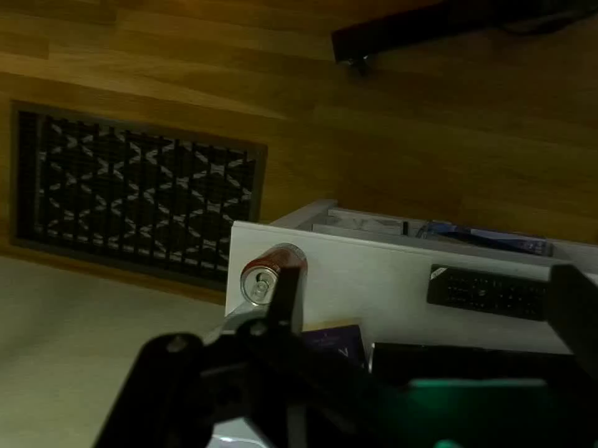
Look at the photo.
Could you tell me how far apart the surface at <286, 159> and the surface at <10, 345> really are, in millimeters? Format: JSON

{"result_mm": 886}

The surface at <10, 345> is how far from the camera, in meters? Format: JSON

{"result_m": 1.291}

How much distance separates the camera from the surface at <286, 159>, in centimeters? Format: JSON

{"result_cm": 132.6}

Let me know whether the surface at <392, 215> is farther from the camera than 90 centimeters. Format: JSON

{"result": true}

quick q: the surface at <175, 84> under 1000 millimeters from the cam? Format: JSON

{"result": false}

